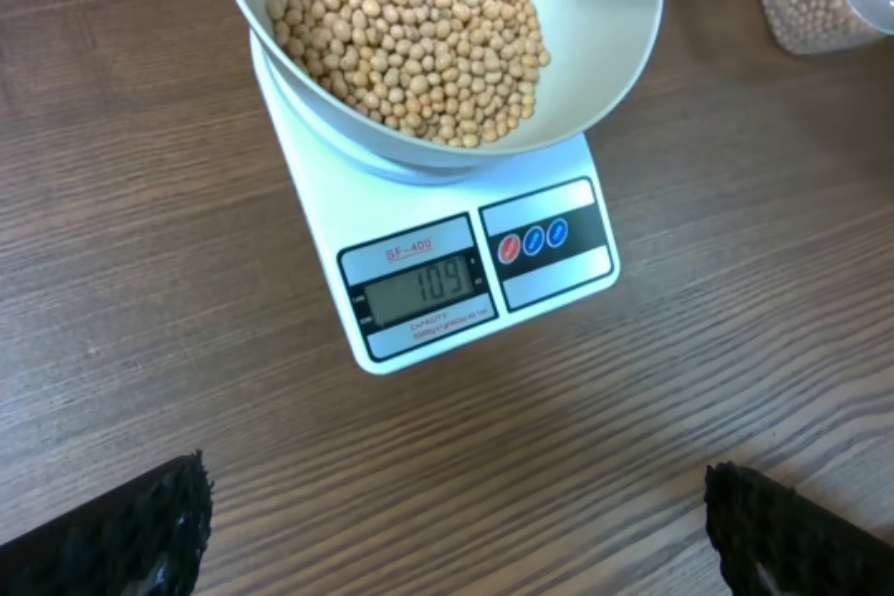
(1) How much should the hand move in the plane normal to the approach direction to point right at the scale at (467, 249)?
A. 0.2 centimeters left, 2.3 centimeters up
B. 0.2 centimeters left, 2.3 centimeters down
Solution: B
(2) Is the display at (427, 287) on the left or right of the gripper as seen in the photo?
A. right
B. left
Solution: B
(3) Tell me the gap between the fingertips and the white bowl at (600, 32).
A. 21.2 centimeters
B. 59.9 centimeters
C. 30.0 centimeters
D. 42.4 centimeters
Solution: A
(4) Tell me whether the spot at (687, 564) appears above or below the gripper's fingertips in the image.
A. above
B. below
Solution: B
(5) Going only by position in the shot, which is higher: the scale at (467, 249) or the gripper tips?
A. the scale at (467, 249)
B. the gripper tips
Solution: A
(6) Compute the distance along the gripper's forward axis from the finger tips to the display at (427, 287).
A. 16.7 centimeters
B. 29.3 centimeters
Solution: A
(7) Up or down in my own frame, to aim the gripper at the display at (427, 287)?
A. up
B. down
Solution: B
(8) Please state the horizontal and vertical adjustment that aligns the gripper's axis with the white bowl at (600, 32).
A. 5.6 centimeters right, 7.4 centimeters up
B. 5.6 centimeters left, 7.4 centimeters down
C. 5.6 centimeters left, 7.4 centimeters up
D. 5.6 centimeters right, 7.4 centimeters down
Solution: A
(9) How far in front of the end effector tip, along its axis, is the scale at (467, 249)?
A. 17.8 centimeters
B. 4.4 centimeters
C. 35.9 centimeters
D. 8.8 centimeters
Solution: A
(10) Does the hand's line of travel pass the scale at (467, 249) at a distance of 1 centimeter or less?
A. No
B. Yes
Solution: A
